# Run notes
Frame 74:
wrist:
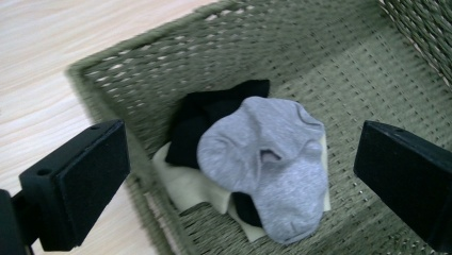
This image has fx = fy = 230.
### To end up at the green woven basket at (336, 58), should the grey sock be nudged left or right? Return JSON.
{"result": "right"}

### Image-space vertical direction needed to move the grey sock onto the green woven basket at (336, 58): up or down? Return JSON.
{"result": "up"}

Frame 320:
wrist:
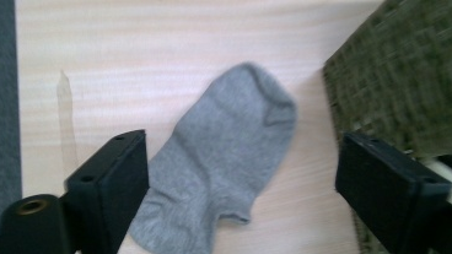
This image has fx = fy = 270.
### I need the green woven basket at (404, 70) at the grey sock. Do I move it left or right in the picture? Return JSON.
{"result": "left"}

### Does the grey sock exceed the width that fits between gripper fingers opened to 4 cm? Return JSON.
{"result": true}

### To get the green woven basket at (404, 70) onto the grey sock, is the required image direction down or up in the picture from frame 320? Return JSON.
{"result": "down"}

